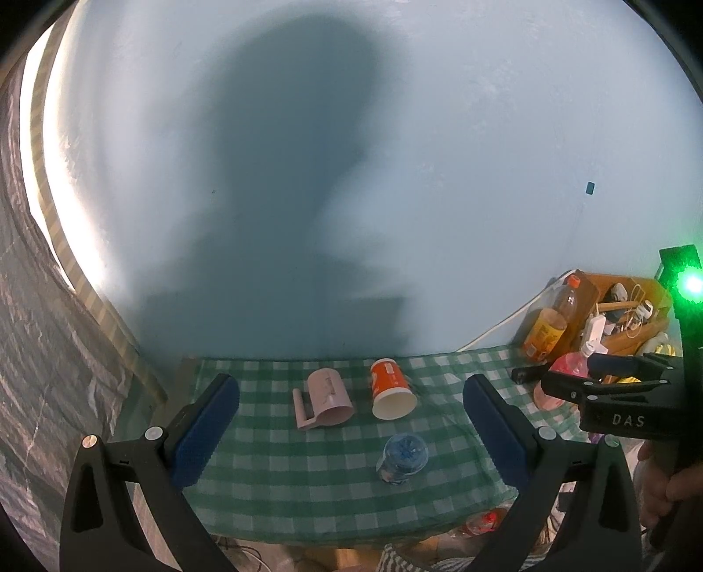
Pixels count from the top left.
Looking at the orange paper cup, how wide is it in mm? If it isn't there, say none.
74mm
Point to a green checked tablecloth, then give the depth in mm. If it isn't there, say none.
308,475, 399mm
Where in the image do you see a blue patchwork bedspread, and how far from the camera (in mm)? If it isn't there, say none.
none
